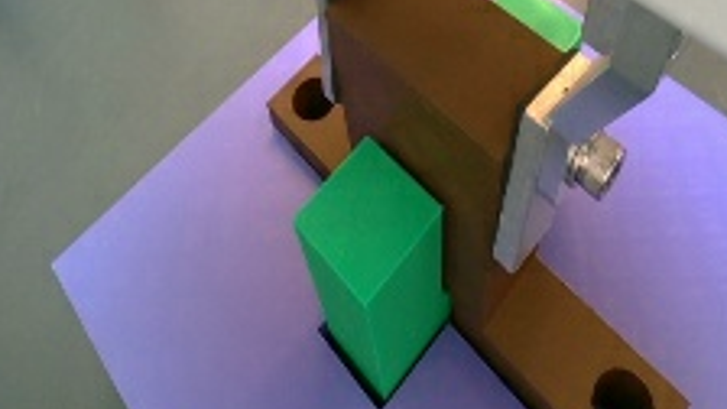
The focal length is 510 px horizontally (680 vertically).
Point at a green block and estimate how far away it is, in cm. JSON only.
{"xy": [371, 235], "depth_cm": 13.8}
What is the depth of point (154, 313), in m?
0.196
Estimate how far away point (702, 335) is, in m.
0.177
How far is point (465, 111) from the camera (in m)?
0.126
